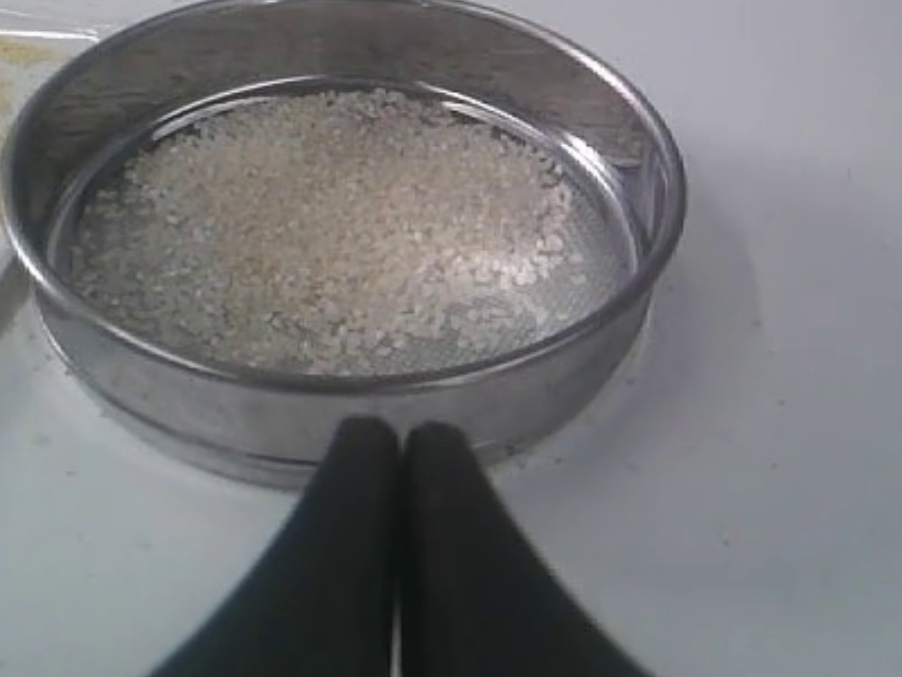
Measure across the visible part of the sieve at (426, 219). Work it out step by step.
True size ≈ 19.3 cm
Edges: (22, 265), (683, 191)
Size in pixels = √((683 - 22)² + (265 - 191)²) = 665 px
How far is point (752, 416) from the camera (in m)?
0.337
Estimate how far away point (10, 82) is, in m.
0.450
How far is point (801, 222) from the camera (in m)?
0.411
